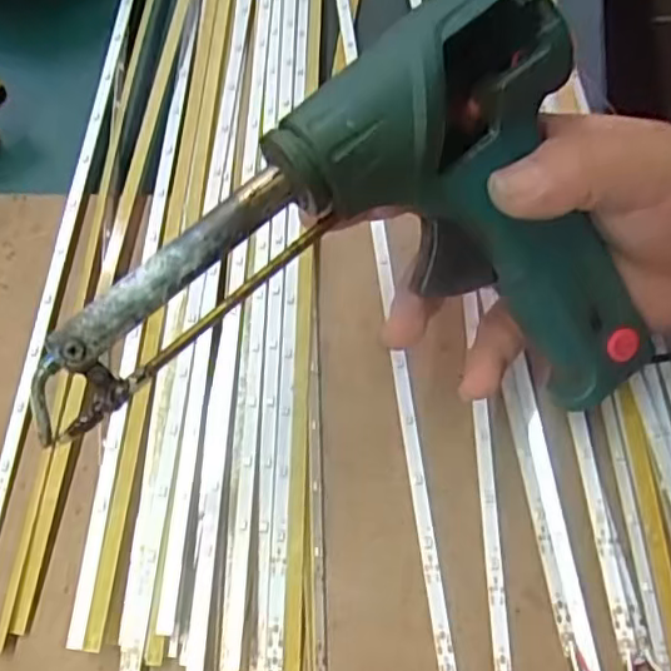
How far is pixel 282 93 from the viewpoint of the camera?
36.0 cm

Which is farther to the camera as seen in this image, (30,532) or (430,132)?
(30,532)

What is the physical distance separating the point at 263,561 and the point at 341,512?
3.5 centimetres

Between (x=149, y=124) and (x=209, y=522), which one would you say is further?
(x=149, y=124)

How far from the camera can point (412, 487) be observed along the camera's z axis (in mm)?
286

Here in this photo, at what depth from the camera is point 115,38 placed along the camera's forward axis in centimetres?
37.8

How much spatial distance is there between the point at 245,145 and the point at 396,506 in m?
0.178

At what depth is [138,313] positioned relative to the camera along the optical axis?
0.208 m

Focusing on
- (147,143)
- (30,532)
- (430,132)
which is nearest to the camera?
(430,132)

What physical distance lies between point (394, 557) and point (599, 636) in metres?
0.077

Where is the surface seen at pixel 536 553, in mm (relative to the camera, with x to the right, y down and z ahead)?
(75, 83, 272)

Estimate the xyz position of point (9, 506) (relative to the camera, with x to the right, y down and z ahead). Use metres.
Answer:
(-0.129, 0.068, 0.277)

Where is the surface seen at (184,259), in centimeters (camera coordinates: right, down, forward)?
(-4.3, -2.1, 21.0)

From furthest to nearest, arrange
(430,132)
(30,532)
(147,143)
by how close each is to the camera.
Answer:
(147,143)
(30,532)
(430,132)

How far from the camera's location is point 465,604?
26.4 centimetres

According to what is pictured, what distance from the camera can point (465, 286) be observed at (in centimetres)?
24.9

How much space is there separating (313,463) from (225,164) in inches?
5.79

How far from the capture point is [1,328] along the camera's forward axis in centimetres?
31.5

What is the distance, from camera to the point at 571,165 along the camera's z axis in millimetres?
225

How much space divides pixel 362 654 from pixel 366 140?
0.175m

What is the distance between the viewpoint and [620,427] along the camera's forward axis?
0.954 feet

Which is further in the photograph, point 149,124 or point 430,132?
point 149,124

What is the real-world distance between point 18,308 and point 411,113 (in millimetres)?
201
